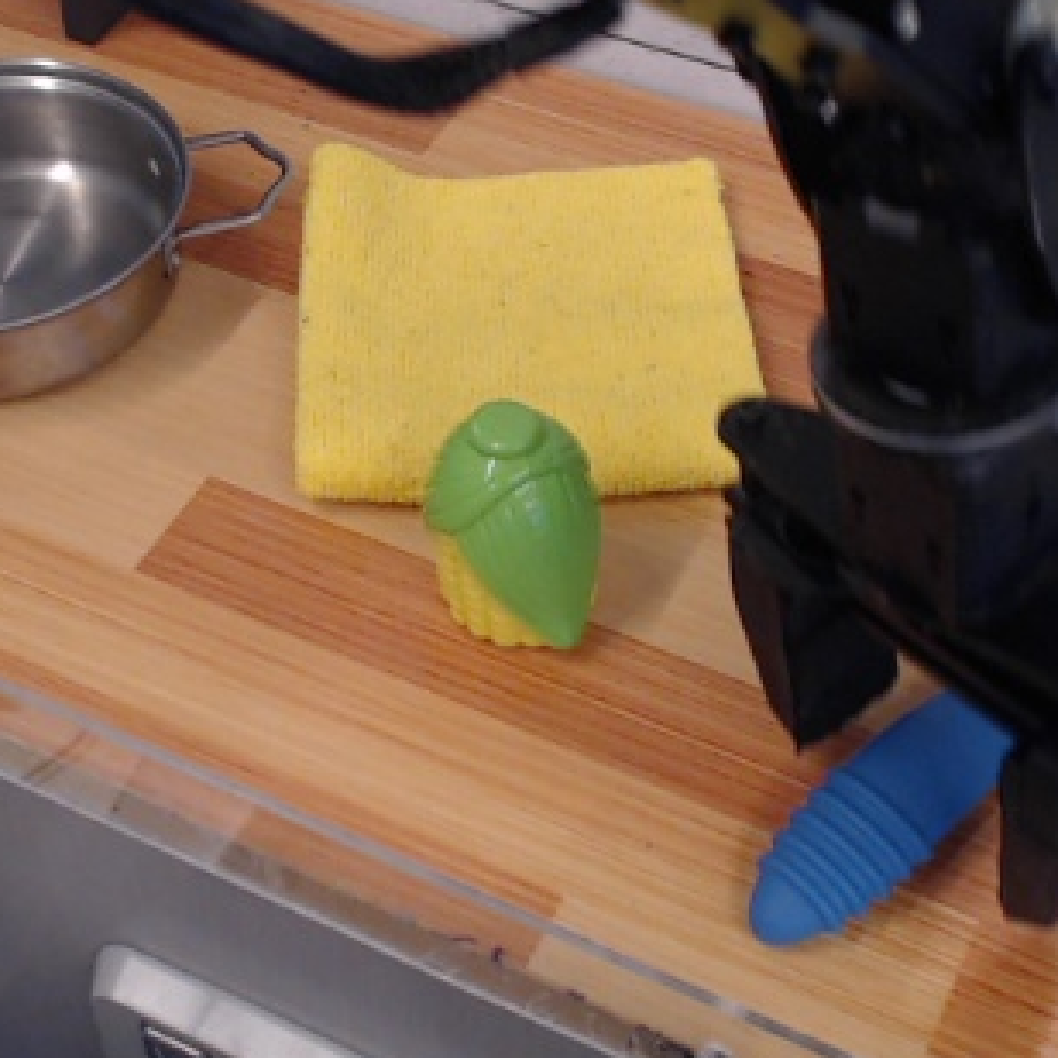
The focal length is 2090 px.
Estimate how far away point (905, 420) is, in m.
0.303
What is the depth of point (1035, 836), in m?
0.338
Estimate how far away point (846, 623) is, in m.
0.386
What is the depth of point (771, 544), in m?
0.370
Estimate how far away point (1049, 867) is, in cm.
34.0
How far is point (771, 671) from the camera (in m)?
0.390
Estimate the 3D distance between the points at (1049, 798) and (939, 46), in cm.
14.0
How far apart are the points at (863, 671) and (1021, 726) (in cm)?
5.8
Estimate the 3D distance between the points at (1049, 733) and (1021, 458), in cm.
4.7
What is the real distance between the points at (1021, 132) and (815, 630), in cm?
14.2
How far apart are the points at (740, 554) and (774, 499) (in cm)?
1.2
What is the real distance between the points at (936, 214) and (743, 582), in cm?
11.2
